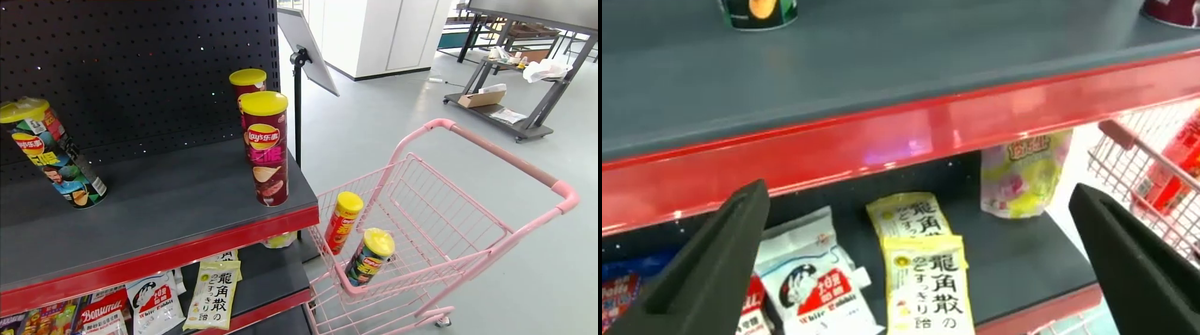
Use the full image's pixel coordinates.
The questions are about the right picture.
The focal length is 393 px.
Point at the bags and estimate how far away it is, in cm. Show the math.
Position in the image: (922, 289)
Opposite edges: (886, 292), (967, 290)
Span in the image = √((967 - 886)² + (292 - 290)²) = 81 px
Physical span ≈ 12.5 cm
Depth = focal length · physical span / span in the image = 393 · 12.5 / 81 = 60.6 cm
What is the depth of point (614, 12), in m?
0.379
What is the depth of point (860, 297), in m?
0.588
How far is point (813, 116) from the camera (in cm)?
24.2
